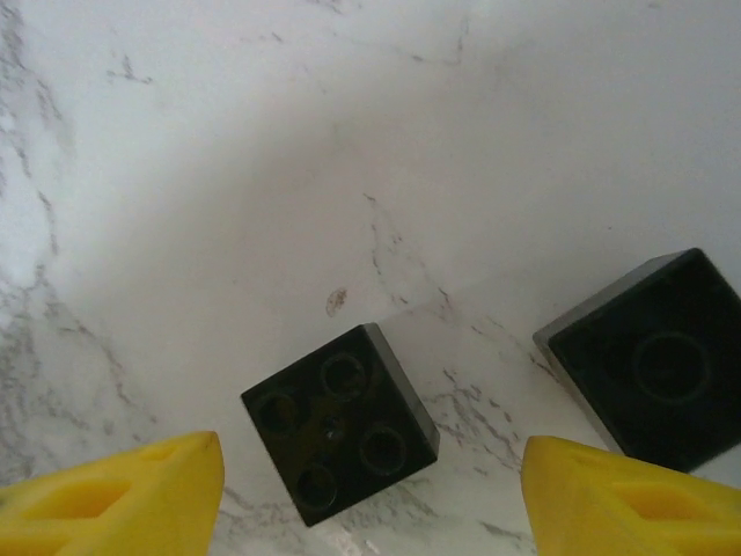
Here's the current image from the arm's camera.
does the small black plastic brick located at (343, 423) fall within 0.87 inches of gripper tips Yes.
